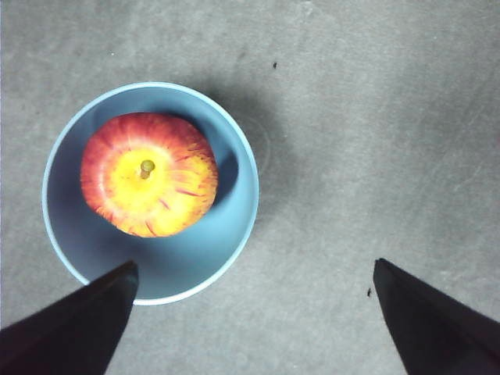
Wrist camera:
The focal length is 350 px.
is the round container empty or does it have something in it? Has something in it
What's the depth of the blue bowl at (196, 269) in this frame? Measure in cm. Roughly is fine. 20
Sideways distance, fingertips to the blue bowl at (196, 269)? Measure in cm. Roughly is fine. 4 left
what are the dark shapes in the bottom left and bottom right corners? They look like the gripper's two fingers.
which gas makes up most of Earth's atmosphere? Nitrogen makes up most of it, at about 78 percent.
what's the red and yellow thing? It's an apple, possibly a fake one.
